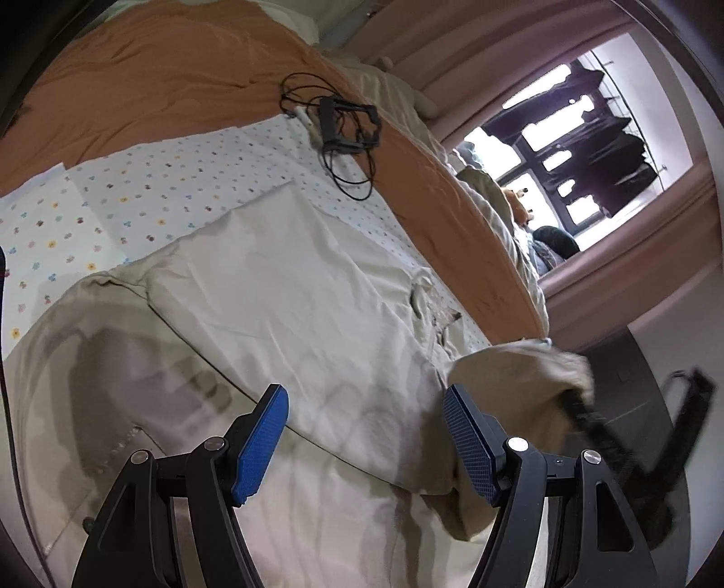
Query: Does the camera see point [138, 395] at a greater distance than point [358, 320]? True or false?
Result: False
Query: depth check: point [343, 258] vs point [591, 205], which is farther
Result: Point [591, 205]
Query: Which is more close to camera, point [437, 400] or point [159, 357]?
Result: Point [159, 357]
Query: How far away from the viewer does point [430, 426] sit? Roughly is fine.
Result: About 33 centimetres
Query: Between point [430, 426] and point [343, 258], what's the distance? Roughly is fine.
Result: About 25 centimetres
